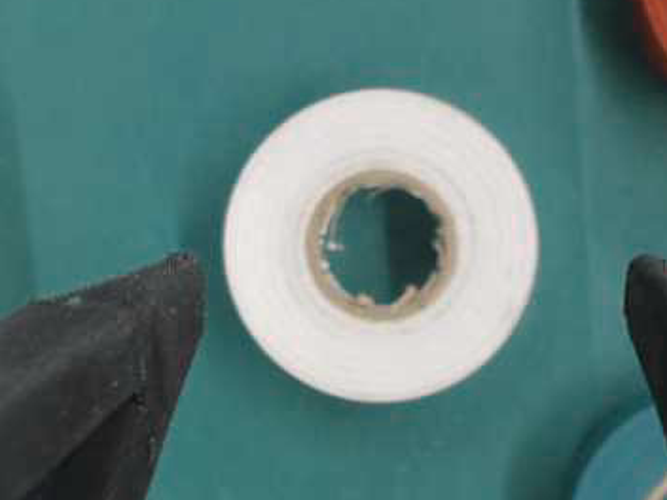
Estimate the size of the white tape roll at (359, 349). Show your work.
Physical span: about 7.8 cm
Opposite edges: (270, 134), (491, 355)
Apparent span = sqrt((491 - 270)^2 + (355 - 134)^2) = 313 px
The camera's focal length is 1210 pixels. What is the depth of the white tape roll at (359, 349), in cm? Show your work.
Depth = focal length * physical span / apparent span = 1210 * 7.8 / 313 = 30.2 cm
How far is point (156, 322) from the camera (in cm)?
14.4
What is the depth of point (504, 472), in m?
0.319
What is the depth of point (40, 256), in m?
0.320
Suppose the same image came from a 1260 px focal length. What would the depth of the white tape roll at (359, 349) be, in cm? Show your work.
Depth = focal length * physical span / apparent span = 1260 * 7.8 / 313 = 31.4 cm
